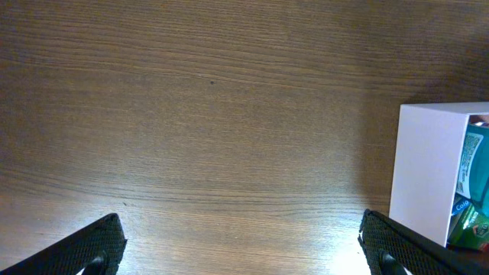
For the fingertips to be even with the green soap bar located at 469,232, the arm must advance 148 mm.
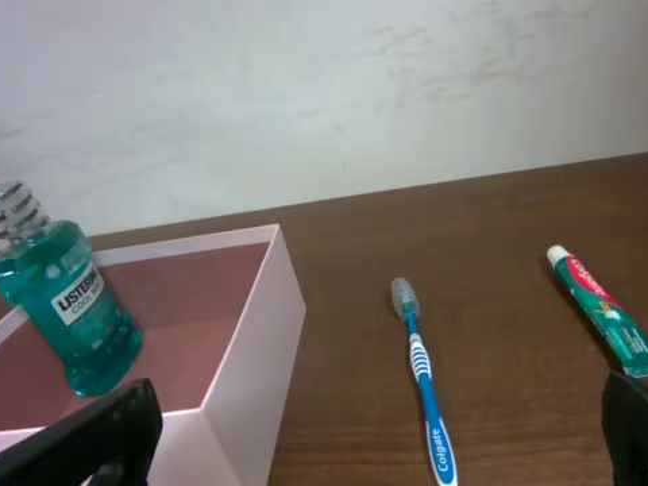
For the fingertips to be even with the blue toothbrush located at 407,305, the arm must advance 238 mm.
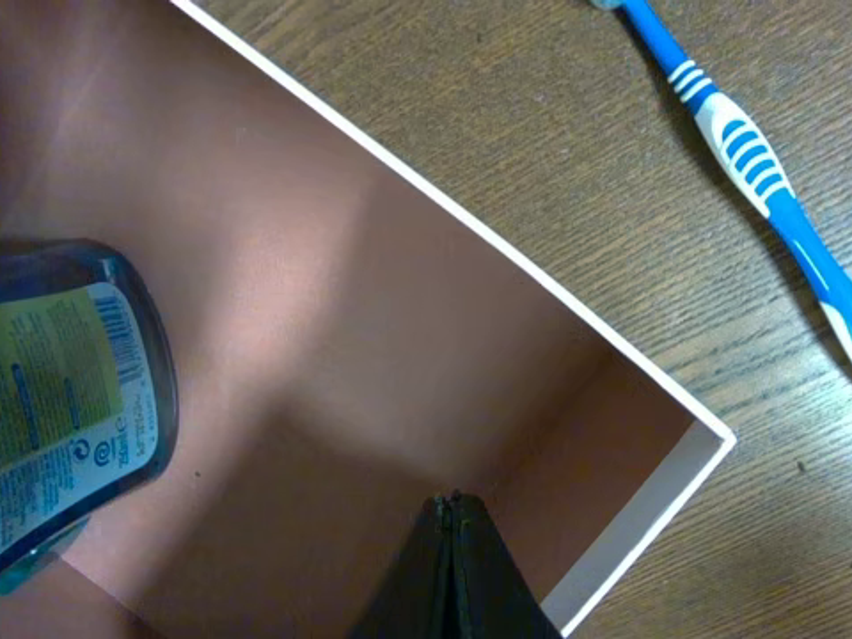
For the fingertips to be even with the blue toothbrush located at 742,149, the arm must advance 96 mm.
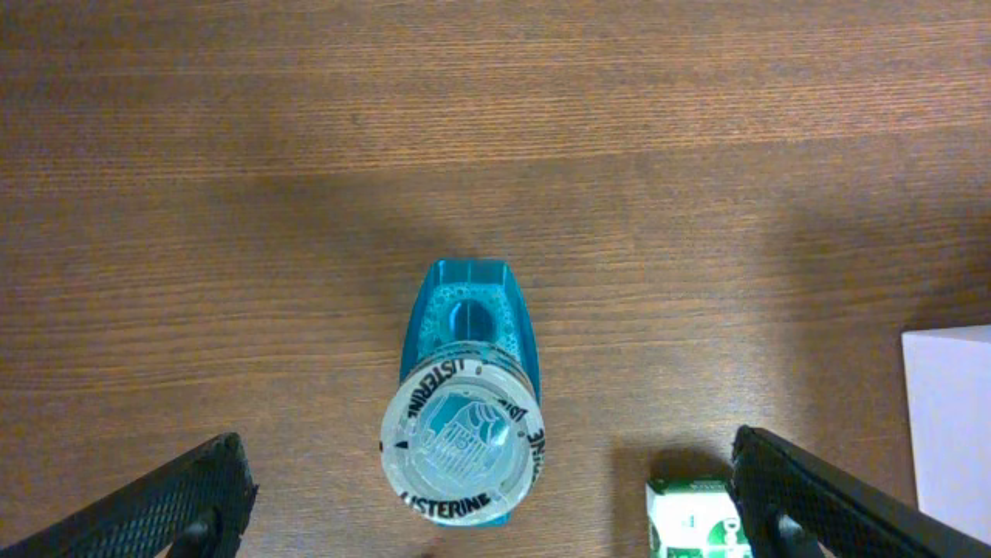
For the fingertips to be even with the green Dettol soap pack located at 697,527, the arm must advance 93 mm.
